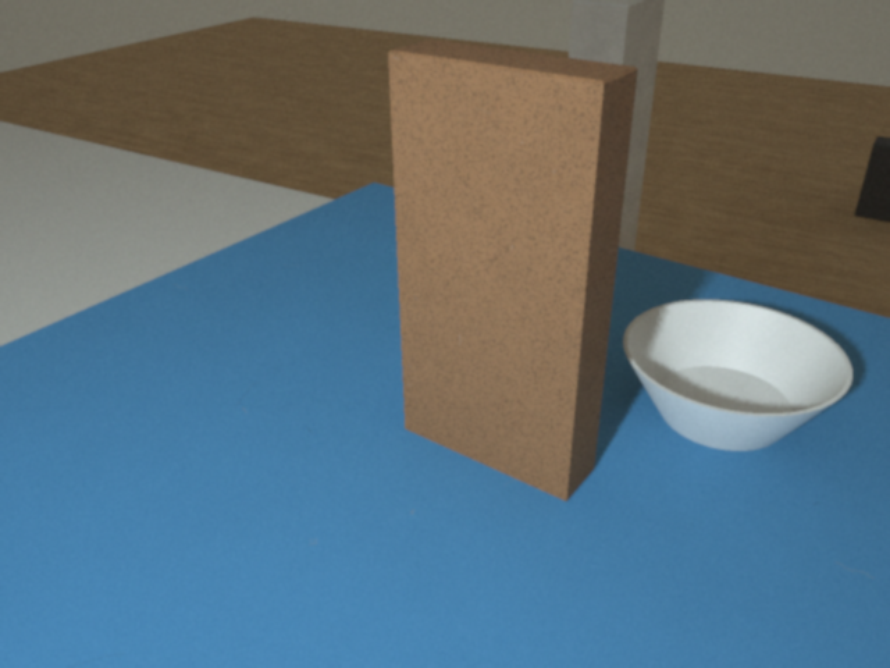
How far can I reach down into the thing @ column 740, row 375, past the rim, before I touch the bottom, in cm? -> approximately 2.6 cm
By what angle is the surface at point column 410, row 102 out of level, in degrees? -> approximately 90°
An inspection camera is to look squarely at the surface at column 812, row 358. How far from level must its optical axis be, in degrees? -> approximately 31°
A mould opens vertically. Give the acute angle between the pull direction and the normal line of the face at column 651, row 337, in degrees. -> approximately 59°
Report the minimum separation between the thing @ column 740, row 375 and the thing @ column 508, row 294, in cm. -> approximately 2.7 cm
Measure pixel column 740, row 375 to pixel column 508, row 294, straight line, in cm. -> approximately 14.8 cm
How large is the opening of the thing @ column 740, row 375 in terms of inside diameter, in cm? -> approximately 8.7 cm
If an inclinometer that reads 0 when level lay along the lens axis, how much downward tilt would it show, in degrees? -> approximately 31°
